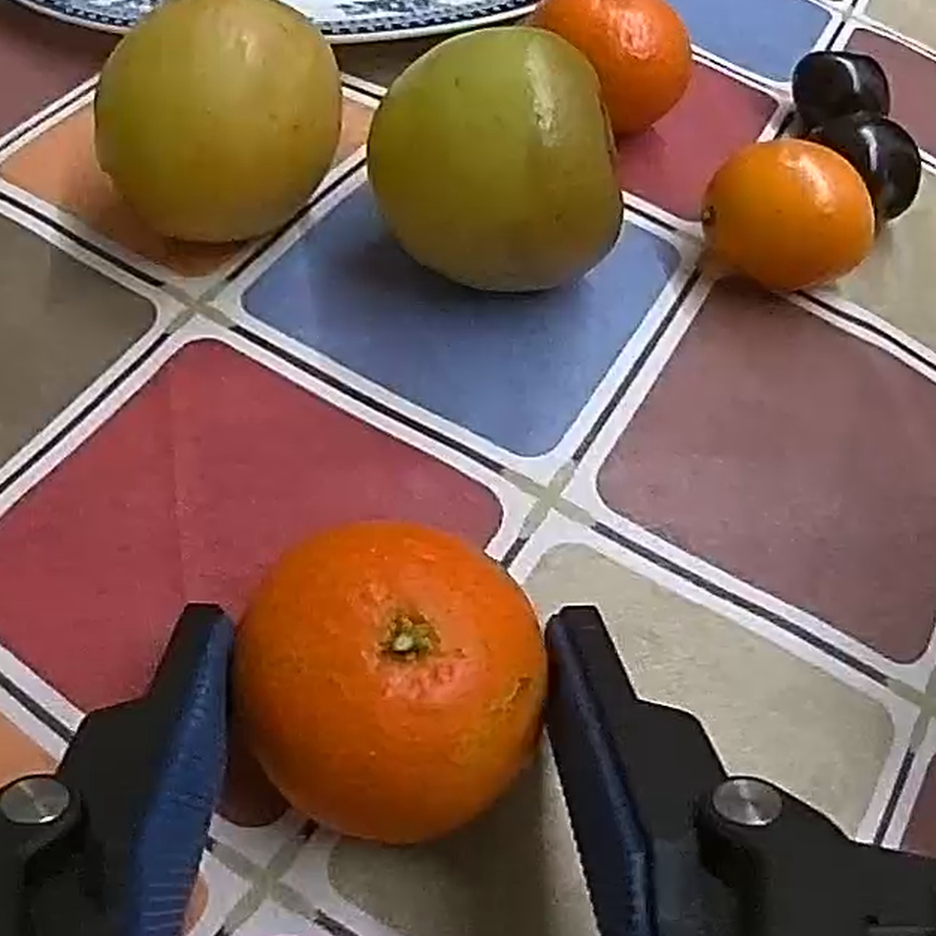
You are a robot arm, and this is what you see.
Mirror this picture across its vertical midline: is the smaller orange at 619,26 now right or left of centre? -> Left
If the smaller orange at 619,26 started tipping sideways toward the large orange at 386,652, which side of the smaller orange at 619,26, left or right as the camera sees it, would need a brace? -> Left
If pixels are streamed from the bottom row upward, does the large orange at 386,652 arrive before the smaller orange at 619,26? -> Yes
